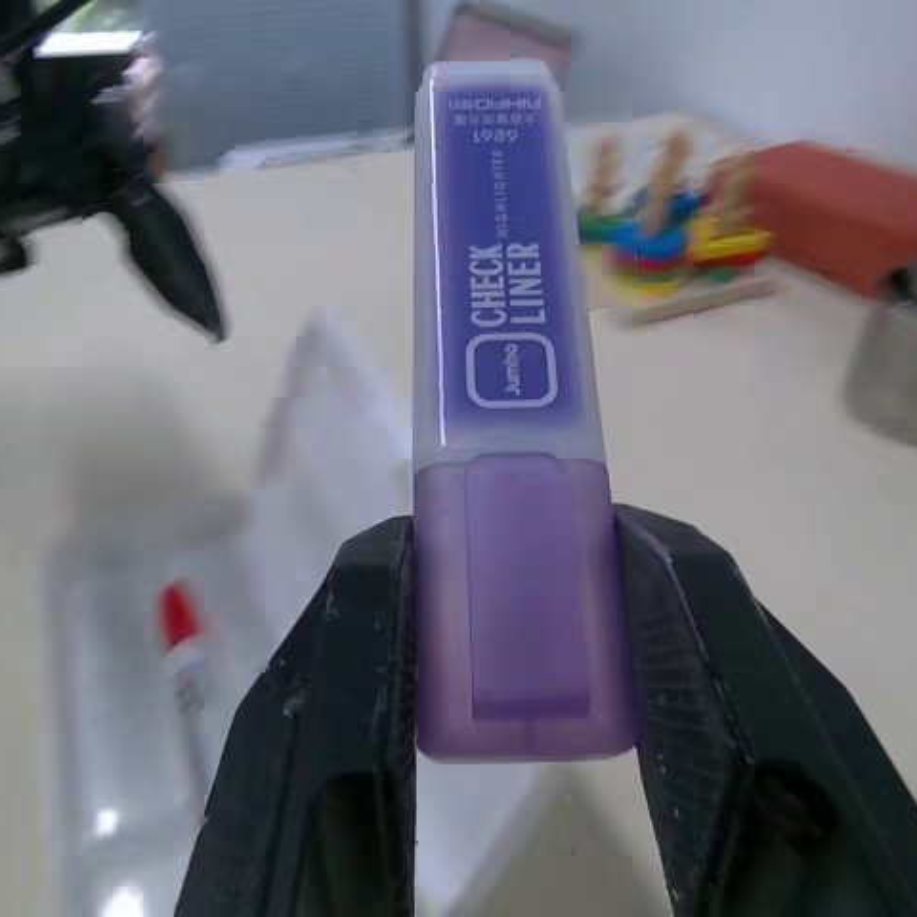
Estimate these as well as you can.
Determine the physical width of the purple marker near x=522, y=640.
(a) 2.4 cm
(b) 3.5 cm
(a) 2.4 cm
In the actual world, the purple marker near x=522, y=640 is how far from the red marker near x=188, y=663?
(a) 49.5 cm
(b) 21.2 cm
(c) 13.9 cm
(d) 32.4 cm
(b) 21.2 cm
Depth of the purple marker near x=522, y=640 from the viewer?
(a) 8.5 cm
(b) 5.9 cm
(a) 8.5 cm
